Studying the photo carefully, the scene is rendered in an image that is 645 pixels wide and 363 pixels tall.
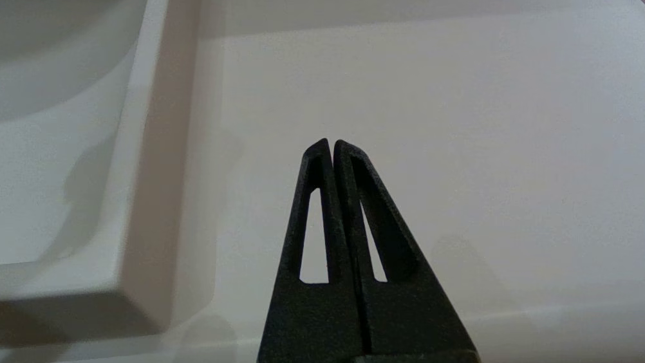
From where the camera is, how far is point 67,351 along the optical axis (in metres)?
0.21

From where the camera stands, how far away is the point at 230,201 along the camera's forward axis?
25.9 cm

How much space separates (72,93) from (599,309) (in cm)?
42.1

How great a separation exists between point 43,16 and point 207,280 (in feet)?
1.09

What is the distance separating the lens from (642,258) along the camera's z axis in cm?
23.4

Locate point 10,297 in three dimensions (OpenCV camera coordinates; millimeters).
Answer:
(-128, 48, 165)

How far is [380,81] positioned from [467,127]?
2.84 inches

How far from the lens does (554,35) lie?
1.101 ft

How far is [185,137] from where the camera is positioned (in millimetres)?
281

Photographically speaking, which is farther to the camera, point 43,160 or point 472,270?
point 43,160

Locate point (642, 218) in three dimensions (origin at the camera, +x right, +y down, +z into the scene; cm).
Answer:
(18.6, 2.1, 24.8)

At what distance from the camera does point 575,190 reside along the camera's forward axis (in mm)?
259

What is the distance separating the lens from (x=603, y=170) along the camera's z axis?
0.872ft

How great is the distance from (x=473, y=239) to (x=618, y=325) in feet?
0.26

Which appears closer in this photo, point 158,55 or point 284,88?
point 158,55

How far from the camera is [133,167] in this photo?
204 millimetres

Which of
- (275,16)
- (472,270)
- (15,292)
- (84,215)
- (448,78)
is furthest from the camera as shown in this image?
(275,16)

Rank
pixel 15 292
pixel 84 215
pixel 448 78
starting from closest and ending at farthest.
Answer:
pixel 15 292, pixel 84 215, pixel 448 78

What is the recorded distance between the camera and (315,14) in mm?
356

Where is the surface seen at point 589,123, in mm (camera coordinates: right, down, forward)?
(182, -40, 287)

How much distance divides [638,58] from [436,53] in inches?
5.97

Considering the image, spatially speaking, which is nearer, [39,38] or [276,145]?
[276,145]

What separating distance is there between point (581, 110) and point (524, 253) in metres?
0.13
